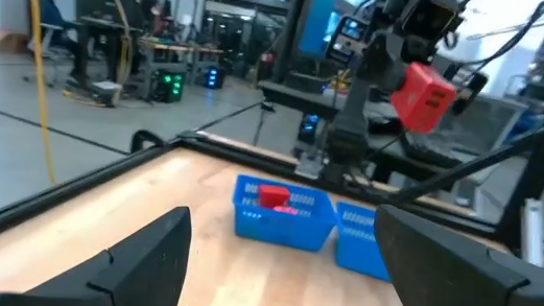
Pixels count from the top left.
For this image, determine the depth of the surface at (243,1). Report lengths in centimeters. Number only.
535.3
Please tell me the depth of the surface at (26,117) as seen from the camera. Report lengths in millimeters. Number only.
2947
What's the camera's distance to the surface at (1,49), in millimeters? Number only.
5166
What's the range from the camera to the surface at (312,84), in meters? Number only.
1.220
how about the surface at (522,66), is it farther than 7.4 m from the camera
No.
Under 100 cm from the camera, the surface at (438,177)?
Yes.
